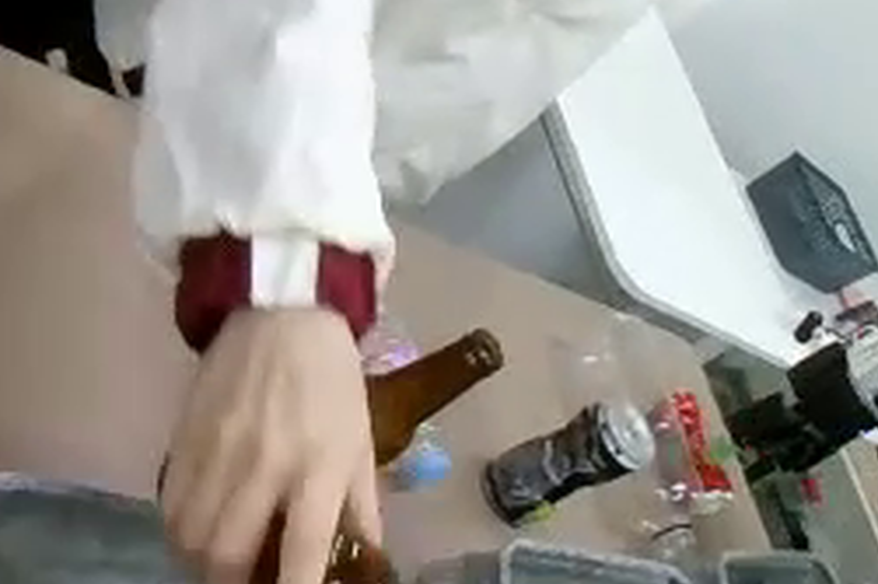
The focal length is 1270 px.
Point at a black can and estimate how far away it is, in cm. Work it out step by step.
Location: (599, 445)
Edge pixels: (487, 496), (645, 423)
Apparent size = √((645 − 487)² + (496 − 423)²) = 174 px
Real size ≈ 13.9 cm
Distance from the camera = focal length × real size / apparent size = 1270 × 13.9 / 174 = 101.5 cm
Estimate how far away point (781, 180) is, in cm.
236.1
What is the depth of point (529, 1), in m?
1.00
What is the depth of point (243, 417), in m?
0.49
